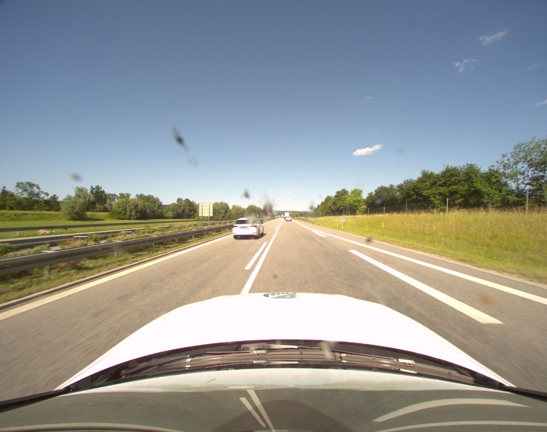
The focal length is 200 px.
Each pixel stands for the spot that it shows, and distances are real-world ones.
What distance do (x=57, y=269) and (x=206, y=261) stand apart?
12.2ft

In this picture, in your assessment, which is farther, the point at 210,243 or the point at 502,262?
the point at 210,243

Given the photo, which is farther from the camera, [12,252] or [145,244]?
[145,244]

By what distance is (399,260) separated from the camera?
6883mm

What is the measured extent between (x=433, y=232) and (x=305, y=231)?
9.93 metres

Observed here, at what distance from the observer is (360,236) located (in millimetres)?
14774

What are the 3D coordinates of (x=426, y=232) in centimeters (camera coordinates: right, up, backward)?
(1013, -119, -1390)

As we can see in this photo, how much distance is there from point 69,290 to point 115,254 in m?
2.99

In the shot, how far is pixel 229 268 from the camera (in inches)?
239

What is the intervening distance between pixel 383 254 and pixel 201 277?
6.56 metres

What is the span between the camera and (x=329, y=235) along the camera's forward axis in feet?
50.7

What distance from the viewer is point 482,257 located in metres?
7.14

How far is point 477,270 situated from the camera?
5.42 metres

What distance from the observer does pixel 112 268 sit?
6.01 m

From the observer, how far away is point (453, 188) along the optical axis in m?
39.9

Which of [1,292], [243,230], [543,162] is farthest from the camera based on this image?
[543,162]

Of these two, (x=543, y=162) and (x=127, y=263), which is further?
(x=543, y=162)

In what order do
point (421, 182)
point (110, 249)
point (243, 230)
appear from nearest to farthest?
point (110, 249) → point (243, 230) → point (421, 182)

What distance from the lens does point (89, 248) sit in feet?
18.7

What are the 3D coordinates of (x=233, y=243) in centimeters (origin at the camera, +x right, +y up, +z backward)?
(-246, -163, -1158)

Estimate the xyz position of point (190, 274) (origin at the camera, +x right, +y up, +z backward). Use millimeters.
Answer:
(-2324, -1574, -5475)

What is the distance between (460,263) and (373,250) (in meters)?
2.86

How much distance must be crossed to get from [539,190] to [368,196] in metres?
42.2
